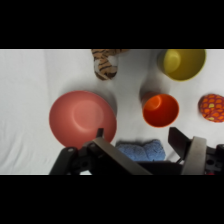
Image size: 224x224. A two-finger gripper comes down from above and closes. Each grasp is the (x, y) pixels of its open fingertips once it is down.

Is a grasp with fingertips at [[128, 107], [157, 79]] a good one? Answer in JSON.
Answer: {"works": false, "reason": "slips"}

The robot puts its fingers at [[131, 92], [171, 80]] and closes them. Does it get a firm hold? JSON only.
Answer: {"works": false, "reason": "slips"}

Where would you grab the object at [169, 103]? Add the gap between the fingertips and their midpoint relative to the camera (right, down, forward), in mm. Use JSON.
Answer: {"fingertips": [[142, 120], [172, 94]], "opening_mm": 90, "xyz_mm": [105, -13, 287]}

